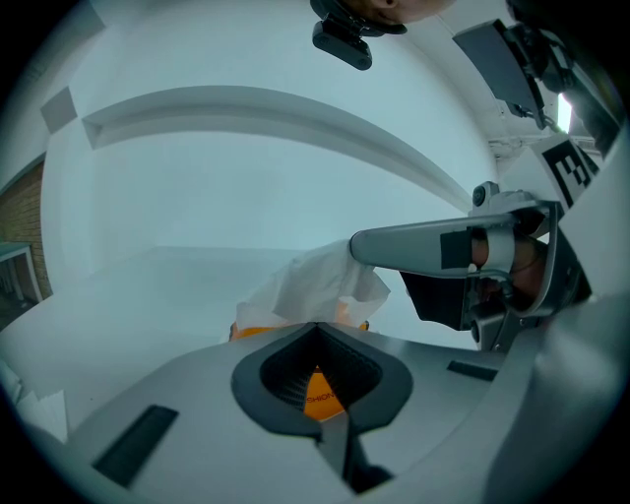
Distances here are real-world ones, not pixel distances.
[INFO] Distance (the spot at pixel x=423, y=171, the spot at pixel x=245, y=243): 1.45 metres
[INFO] which farther the spot at pixel x=351, y=193 or the spot at pixel x=315, y=143: The spot at pixel x=351, y=193
[INFO] the spot at pixel x=423, y=171 distance from viewpoint: 1.01 metres
[INFO] the spot at pixel x=245, y=243 camera depth: 0.69 metres
